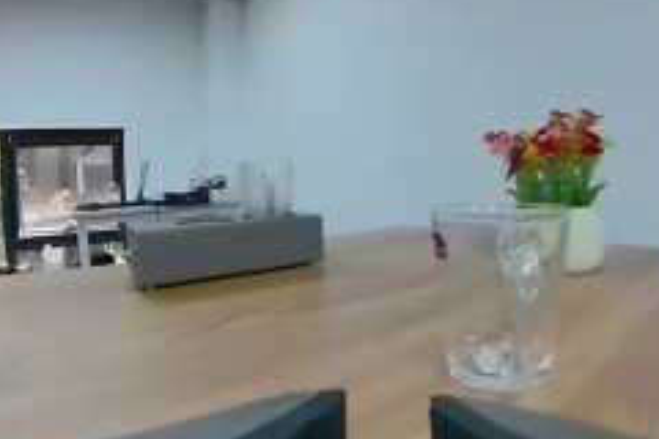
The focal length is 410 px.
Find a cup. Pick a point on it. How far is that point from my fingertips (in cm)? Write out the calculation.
Where the fingertips would meet: pixel (362, 394), depth ~ 10.7 cm
Cup: pixel (498, 251), depth ~ 19.9 cm
Forward = object depth - fingertip depth = 19.9 - 10.7 = 9.2 cm
Right of the fingertips ~ 6.1 cm
Down from the fingertips ~ -2.8 cm
Total distance = sqrt(forward**2 + right**2 + down**2) = sqrt(9.2**2 + 6.1**2 + (-2.8)**2) = 11.4 cm
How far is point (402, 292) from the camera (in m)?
0.418
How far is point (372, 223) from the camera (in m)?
1.888
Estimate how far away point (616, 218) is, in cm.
105.7
